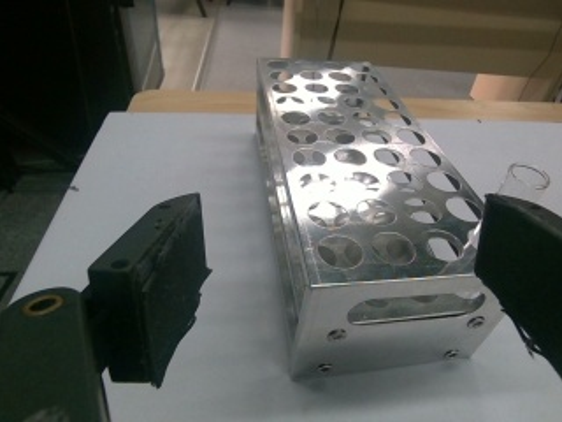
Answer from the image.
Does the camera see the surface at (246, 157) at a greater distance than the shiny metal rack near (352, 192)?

yes

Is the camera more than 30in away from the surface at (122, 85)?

yes

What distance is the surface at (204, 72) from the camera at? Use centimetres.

roughly 221.8cm

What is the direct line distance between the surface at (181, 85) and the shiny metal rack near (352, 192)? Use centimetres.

roughly 206.0cm

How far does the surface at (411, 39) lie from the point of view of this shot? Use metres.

roughly 1.455m

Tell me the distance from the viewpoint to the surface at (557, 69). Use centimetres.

roughly 149.6cm

